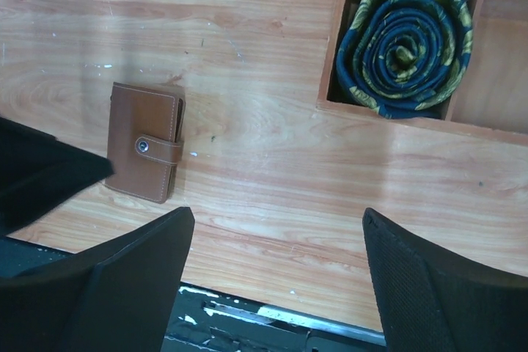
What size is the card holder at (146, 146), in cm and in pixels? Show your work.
True size ≈ 10.2 cm
Edges: (141, 197), (149, 88)
Apparent size = √((149 − 141)² + (197 − 88)²) = 109 px
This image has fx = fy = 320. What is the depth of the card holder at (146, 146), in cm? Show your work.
Distance from the camera = focal length × true size / apparent size = 320 × 10.2 / 109 = 29.9 cm
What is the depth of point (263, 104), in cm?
28.3
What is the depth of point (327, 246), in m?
0.290
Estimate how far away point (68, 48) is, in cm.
31.9
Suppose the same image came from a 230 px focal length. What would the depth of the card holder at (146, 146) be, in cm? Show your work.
Distance from the camera = focal length × true size / apparent size = 230 × 10.2 / 109 = 21.5 cm
